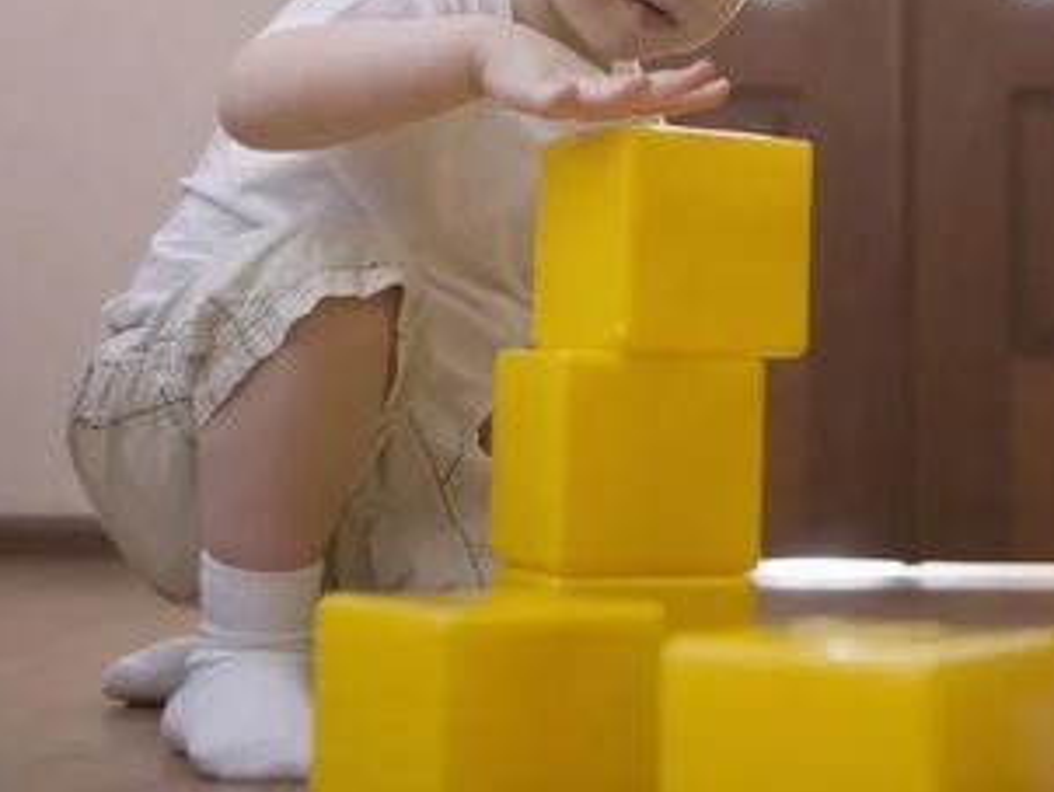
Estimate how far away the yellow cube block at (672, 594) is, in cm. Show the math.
Opposite edges: (493, 589), (756, 601)
True size ~ 11.9 cm
Size in pixels = sqrt((756 - 493)**2 + (601 - 589)**2) = 263 px
Focal length ~ 2060 px
Depth = focal length * true size / size in pixels = 2060 * 11.9 / 263 = 93.2 cm
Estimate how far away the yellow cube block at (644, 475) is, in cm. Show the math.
Opposite edges: (493, 461), (763, 461)
True size ~ 12.2 cm
Size in pixels = 763 - 493 = 270 px
Depth = focal length * true size / size in pixels = 2060 * 12.2 / 270 = 93.1 cm
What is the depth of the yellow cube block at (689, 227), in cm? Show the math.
Opposite edges: (535, 241), (811, 241)
True size ~ 12.6 cm
Size in pixels = 811 - 535 = 276 px
Depth = focal length * true size / size in pixels = 2060 * 12.6 / 276 = 94.0 cm
